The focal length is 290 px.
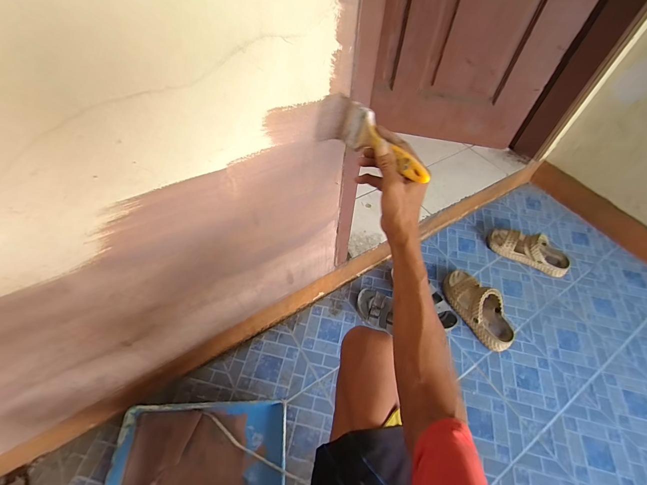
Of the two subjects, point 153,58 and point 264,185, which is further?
point 264,185

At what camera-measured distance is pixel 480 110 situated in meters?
1.127

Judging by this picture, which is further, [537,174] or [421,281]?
[537,174]

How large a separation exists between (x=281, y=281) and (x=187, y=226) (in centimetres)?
32.0

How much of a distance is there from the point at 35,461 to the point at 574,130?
1.978 meters

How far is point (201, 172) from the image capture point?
0.397 metres

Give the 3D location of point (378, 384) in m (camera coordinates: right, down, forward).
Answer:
(0.090, 0.232, 0.473)

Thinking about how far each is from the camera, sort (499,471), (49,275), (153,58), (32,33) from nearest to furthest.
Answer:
1. (32,33)
2. (153,58)
3. (49,275)
4. (499,471)

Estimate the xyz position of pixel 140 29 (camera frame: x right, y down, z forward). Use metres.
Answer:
(-0.166, -0.194, 0.264)

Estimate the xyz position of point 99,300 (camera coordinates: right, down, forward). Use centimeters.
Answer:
(-35.1, 9.1, 45.4)

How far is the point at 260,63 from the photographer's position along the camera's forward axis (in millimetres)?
340

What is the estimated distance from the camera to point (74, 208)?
1.116ft

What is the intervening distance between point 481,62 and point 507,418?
110.9 cm

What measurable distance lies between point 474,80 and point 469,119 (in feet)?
0.469

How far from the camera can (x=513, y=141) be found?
1166 millimetres

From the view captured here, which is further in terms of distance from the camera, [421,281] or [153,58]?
[421,281]

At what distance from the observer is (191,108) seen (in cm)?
33.5

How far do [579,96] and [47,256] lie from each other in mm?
1449

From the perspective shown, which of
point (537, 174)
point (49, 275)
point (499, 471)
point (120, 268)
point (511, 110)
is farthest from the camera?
point (537, 174)

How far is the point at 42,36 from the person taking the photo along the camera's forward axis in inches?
9.29

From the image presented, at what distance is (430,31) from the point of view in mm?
973

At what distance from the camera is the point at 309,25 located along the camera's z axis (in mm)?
336

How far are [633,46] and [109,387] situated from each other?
168.3 centimetres
